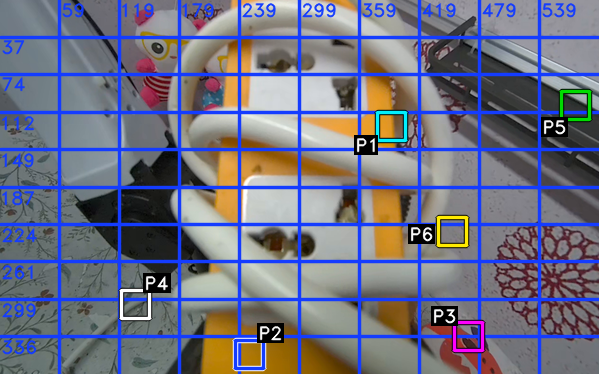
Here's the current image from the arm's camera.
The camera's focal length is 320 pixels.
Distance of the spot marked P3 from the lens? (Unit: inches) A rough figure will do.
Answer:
18
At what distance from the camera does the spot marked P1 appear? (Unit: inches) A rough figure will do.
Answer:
3
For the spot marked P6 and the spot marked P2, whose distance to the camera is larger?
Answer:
spot marked P6
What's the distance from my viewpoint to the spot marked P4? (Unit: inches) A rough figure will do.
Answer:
17
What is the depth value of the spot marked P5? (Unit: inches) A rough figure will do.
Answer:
17
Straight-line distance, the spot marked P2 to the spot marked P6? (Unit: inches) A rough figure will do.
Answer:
25
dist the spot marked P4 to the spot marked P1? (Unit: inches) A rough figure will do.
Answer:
17
